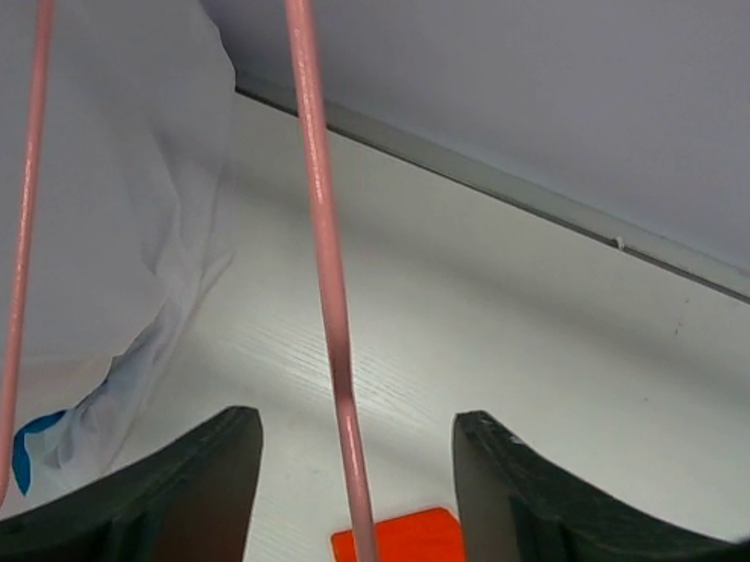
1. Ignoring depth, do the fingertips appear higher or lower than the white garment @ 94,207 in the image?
The fingertips are lower in the image.
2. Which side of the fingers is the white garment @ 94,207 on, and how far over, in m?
0.174 m to the left or so.
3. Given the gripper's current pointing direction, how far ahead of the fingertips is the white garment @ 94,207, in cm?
22.5 cm along the approach axis.
